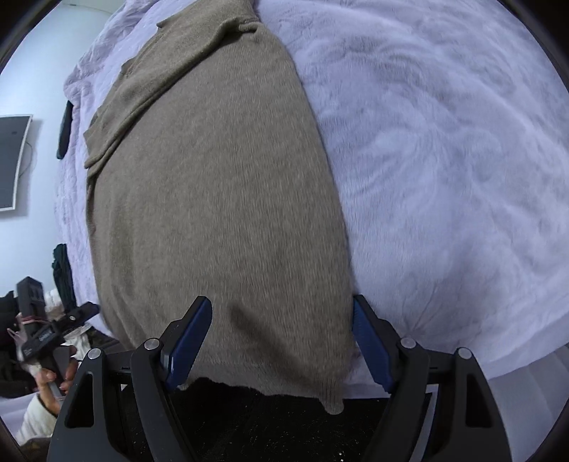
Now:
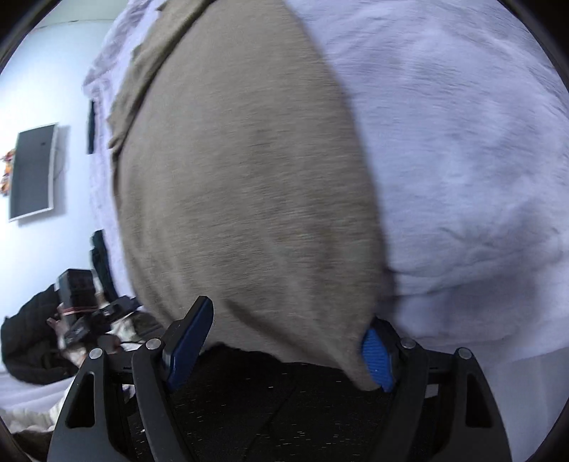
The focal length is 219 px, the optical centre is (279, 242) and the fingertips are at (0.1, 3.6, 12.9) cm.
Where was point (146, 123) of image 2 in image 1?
[131, 154]
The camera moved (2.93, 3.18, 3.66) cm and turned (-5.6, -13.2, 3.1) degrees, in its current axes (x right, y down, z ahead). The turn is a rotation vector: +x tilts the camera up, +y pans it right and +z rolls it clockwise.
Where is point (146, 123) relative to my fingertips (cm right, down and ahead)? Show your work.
In image 1: (131, 154)
Lens distortion: too large to triangulate
Depth by eye ~ 19.6 cm
Right of the camera ~ -15.8 cm
Down from the camera ~ -14.1 cm
From the fingertips = (right, down, depth) - fingertips = (-15.8, -14.1, 19.6) - (0.1, 3.6, 12.9) = (-15.9, -17.7, 6.7) cm
Between the fingers? no
